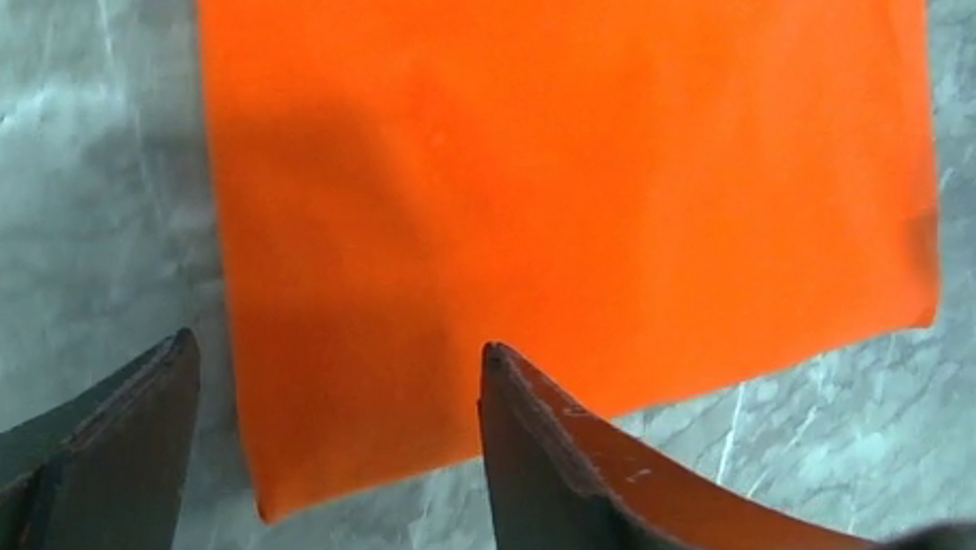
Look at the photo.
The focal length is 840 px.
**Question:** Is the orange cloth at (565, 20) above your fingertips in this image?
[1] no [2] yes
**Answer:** [2] yes

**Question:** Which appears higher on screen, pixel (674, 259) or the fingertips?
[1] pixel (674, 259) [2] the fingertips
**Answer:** [1] pixel (674, 259)

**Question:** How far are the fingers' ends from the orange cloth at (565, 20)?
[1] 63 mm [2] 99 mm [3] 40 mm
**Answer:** [2] 99 mm

